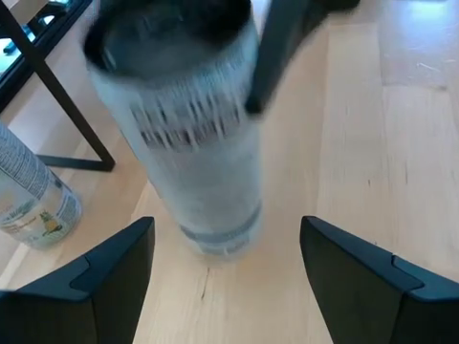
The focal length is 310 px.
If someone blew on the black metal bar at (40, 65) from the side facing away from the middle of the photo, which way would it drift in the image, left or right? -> right
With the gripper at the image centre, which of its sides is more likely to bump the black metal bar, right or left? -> left
